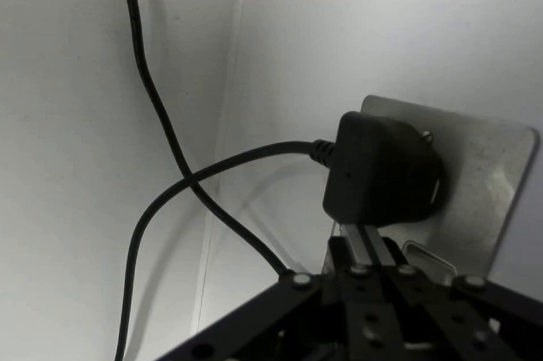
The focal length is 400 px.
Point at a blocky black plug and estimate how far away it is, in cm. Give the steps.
Pixel: (387, 185)
Endpoints: (330, 164), (446, 184)
Size in pixels = sqrt((446 - 330)^2 + (184 - 164)^2) = 118 px
True size ≈ 4.9 cm
Depth = focal length * true size / size in pixels = 400 * 4.9 / 118 = 16.6 cm
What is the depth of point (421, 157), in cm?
15.6
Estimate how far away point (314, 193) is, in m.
0.235
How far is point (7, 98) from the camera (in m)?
0.259
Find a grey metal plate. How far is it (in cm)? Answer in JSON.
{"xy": [486, 146], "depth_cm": 14.4}
